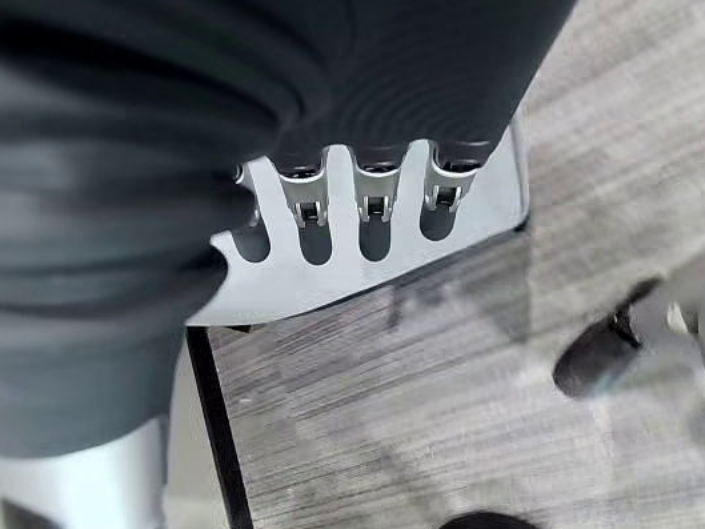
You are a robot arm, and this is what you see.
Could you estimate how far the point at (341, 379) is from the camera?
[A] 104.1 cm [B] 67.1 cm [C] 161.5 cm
[B] 67.1 cm
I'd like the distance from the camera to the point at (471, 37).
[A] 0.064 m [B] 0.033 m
[A] 0.064 m
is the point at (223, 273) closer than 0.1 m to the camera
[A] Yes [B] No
[A] Yes
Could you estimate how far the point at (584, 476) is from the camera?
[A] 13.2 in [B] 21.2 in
[B] 21.2 in
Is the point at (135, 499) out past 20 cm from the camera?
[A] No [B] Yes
[A] No
